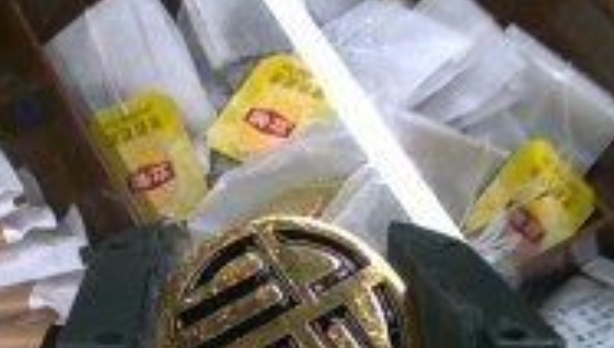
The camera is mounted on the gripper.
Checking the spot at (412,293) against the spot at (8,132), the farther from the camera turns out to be the spot at (8,132).
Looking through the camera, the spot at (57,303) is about 14.5 centimeters away.
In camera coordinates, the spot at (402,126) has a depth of 16.5 centimeters.
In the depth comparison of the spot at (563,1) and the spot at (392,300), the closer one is the spot at (392,300).
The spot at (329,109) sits 17.1 centimeters from the camera.
